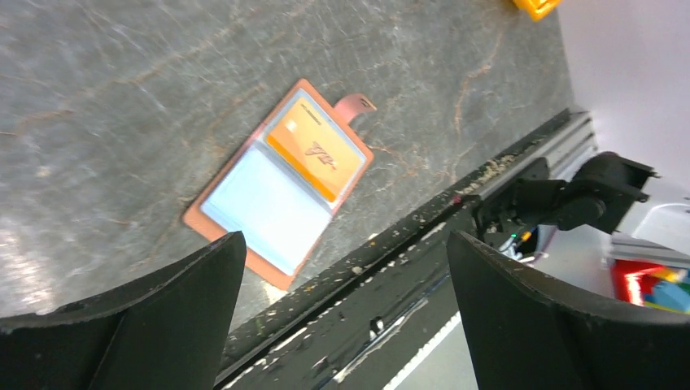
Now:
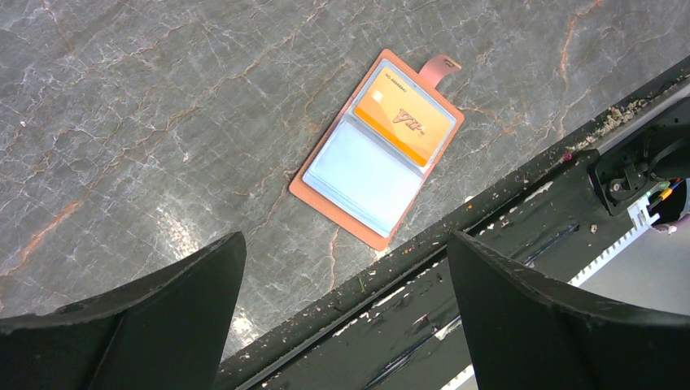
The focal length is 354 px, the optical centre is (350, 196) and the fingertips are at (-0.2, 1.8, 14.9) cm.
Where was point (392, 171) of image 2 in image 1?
[301, 205]
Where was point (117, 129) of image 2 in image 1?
out of view
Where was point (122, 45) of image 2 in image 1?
out of view
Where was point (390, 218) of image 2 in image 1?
[295, 255]
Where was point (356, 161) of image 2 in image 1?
[263, 192]
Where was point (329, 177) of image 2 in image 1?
[232, 208]
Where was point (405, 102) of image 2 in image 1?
[319, 135]
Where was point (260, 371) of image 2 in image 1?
out of view
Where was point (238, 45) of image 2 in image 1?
[133, 46]
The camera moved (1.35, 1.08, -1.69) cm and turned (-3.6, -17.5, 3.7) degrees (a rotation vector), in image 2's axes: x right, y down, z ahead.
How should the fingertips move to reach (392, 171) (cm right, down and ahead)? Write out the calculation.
Match in image 1: (301, 205)
Lens distortion: small
Corrected for the turn = (301, 205) rotated by (3.6, 17.5, -3.7) degrees = (410, 182)
Disparity in x = 410 − 392 = 18 px
Pixels from centre = 410 − 350 = 60 px
Depth = (focal length × move right − pixels from centre × move ahead) ÷ disparity = (354 × 1.35 − 60 × (-1.69)) ÷ 18 = (477.9 − (-101.4)) ÷ 18 = 579.3 ÷ 18 = 32.2 cm
Right of the camera = (x − centre x) × depth ÷ focal length = (392 − 350) × 32.2 ÷ 354 = 3.8 cm
Down from the camera = (y − centre y) × depth ÷ focal length = (171 − 196) × 32.2 ÷ 354 = -2.3 cm
From the fingertips = (right, down, depth) − fingertips = (3.8, -2.3, 32.2) − (-0.2, 1.8, 14.9) = (4.0, -4.1, 17.3) cm
Between the fingers? no
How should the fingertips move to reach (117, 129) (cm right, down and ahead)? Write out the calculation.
Match in image 1: out of view, so can't triangulate
Depth ≈ 26.2 cm
Right of the camera ≈ -17.5 cm
Down from the camera ≈ -5.0 cm
From the fingertips = (right, down, depth) − fingertips = (-17.5, -5.0, 26.2) − (-0.2, 1.8, 14.9) = (-17.3, -6.8, 11.3) cm
Between the fingers? no
